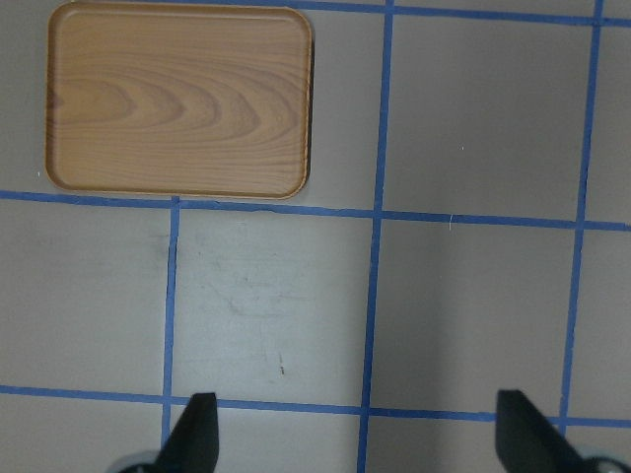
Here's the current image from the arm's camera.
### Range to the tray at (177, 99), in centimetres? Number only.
53.5

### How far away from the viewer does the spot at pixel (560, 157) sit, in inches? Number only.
21.1

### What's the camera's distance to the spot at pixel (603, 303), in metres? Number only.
0.544

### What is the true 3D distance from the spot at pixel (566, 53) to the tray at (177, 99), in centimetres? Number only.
45.8

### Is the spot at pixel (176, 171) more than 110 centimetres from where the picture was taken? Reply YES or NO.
NO

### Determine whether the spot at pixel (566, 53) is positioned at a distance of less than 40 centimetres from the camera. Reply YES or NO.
NO

